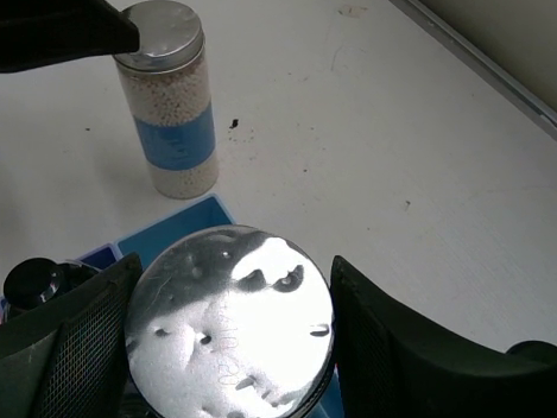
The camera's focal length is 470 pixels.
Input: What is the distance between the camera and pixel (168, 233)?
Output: 0.306 meters
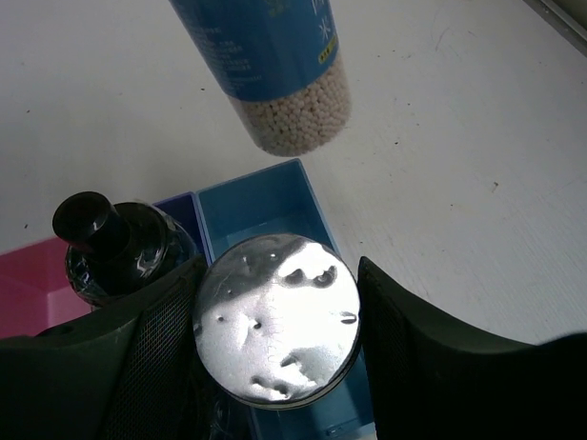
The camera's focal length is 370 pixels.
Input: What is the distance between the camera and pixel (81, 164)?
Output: 0.363 meters
